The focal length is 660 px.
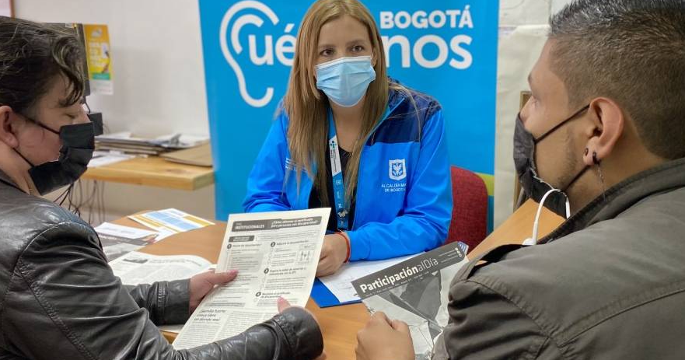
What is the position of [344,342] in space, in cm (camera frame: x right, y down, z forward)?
(0, 33, 132)

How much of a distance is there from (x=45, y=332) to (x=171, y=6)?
9.09 feet

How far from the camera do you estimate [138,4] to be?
3.58m

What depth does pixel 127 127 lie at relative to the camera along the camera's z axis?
3.80 meters

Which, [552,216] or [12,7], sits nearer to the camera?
[552,216]

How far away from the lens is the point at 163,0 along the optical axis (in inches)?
138

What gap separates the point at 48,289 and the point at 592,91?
2.83 ft

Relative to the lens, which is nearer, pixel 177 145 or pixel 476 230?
pixel 476 230

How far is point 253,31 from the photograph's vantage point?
2.76 metres

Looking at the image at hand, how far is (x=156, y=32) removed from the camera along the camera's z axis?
357cm

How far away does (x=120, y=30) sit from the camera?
3672 millimetres

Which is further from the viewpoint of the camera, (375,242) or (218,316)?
(375,242)

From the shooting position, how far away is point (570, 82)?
95 cm

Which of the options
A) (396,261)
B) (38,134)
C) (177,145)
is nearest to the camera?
(38,134)

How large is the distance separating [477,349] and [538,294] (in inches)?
4.2

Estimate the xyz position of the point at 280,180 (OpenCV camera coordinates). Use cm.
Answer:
(-19, 0, 205)

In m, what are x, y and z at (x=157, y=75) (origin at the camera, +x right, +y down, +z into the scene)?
(-1.02, -0.58, 3.63)

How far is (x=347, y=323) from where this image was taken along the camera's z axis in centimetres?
139

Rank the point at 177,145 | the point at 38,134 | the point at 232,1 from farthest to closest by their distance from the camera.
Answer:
the point at 177,145
the point at 232,1
the point at 38,134

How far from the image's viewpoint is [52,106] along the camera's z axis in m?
1.23

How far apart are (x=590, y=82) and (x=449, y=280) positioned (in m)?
0.69

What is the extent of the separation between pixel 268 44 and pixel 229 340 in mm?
1765

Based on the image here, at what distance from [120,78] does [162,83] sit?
0.29 meters
